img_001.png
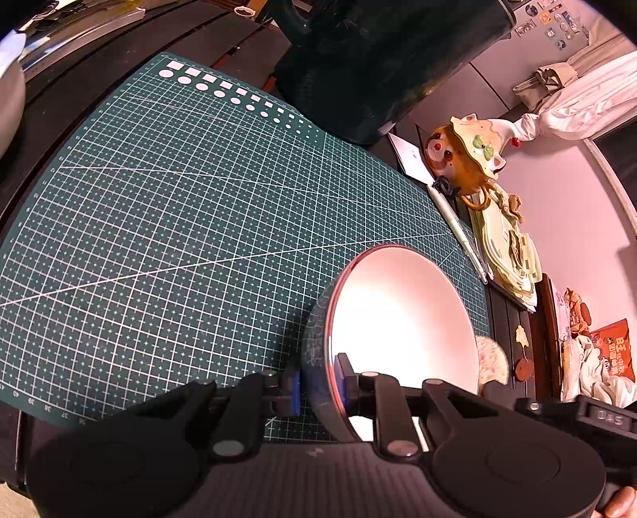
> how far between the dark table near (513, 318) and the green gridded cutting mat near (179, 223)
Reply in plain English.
The real-world distance between the dark table near (513, 318) and the green gridded cutting mat near (179, 223) is approximately 45.0 cm.
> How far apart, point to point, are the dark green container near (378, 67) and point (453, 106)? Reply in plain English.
The real-world distance between the dark green container near (378, 67) and point (453, 106) is approximately 156.4 cm.
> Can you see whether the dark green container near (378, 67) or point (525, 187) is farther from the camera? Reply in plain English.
Given the dark green container near (378, 67) and point (525, 187), the farther one from the lens is point (525, 187).
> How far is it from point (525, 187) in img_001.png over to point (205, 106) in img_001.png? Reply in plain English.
Going straight from point (525, 187) in img_001.png to point (205, 106) in img_001.png covers 156.1 cm.
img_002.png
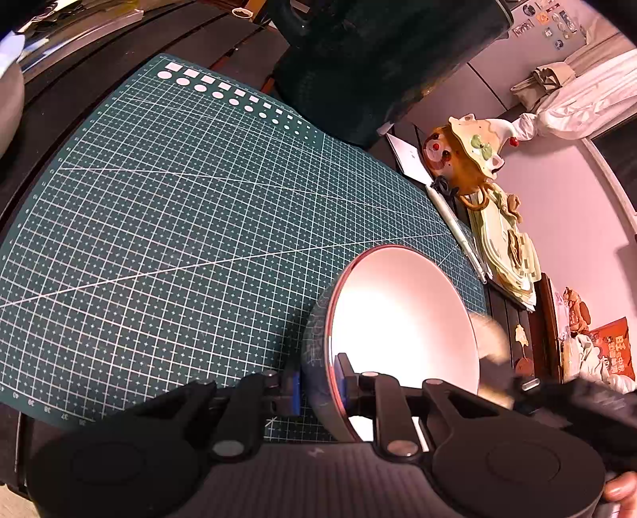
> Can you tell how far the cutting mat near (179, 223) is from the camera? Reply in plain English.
The picture puts the cutting mat near (179, 223) at a depth of 15.2 cm.
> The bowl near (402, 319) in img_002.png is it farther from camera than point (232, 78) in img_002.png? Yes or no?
No.
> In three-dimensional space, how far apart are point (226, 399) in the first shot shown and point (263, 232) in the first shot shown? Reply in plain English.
Point (226, 399) in the first shot shown and point (263, 232) in the first shot shown are 11.9 cm apart.
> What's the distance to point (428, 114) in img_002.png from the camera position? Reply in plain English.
From the lens, point (428, 114) in img_002.png is about 139.1 cm away.
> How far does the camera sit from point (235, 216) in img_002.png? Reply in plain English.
Measured from the camera, point (235, 216) in img_002.png is 17.4 cm away.
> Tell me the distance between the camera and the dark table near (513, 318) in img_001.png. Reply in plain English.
From where the picture was taken, the dark table near (513, 318) in img_001.png is about 37.8 cm away.
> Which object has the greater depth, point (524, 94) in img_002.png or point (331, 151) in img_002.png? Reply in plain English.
Between point (331, 151) in img_002.png and point (524, 94) in img_002.png, the one that lies farther from the camera is point (524, 94) in img_002.png.
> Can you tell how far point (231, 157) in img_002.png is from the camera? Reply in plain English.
The camera sees point (231, 157) in img_002.png at a depth of 18.6 cm.
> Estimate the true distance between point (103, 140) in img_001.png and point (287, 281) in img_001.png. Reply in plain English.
distance from point (103, 140) in img_001.png to point (287, 281) in img_001.png is roughly 15.4 cm
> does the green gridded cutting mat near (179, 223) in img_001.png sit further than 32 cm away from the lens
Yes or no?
No.
